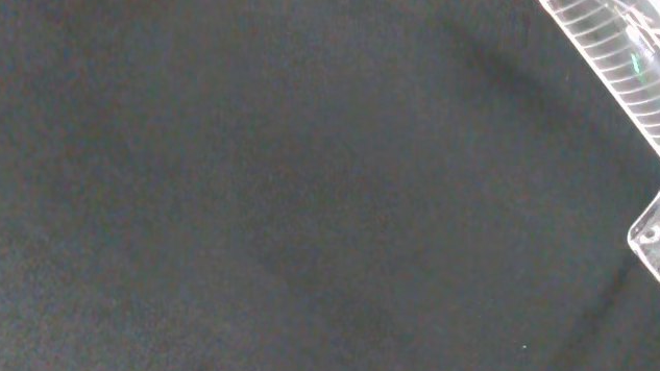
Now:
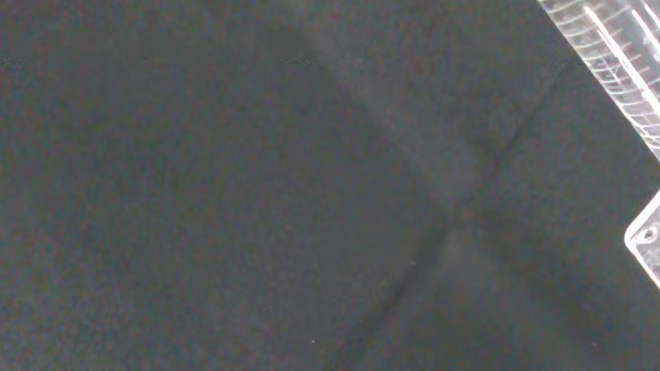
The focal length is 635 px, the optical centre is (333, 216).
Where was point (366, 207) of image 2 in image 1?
[558, 189]
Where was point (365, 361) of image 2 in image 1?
[593, 365]
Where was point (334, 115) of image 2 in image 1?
[500, 95]
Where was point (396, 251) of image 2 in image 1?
[607, 233]
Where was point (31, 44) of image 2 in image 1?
[195, 88]
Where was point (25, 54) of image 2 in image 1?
[192, 99]
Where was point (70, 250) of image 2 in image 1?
[256, 275]
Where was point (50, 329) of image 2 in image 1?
[249, 354]
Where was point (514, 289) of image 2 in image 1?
out of view
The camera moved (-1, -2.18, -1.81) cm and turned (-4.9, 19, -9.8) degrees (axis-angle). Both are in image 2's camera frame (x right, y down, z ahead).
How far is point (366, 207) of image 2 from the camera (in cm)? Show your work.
In image 1: (558, 189)
Lens distortion: small
With the camera's turn undone = (558, 189) rotated by (4.9, -19, 9.8) degrees = (346, 156)
Parallax in y = 156 - 207 = -51 px
Pixels from centre = 156 - 216 = -60 px
Depth = (focal length * move down - pixels from centre * move ahead) / parallax = (635 * (-2.18) - (-60) * (-1.81)) / (-51) = (-1384.3 - 108.6) / (-51) = -1492.9 / (-51) = 29.3 cm
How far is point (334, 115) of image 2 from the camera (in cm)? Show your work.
In image 1: (500, 95)
Lens distortion: small
With the camera's turn undone = (500, 95) rotated by (4.9, -19, 9.8) degrees = (310, 55)
Parallax in y = 55 - 115 = -60 px
Pixels from centre = 55 - 216 = -161 px
Depth = (focal length * move down - pixels from centre * move ahead) / parallax = (635 * (-2.18) - (-161) * (-1.81)) / (-60) = (-1384.3 - 291.41) / (-60) = -1675.71 / (-60) = 27.9 cm
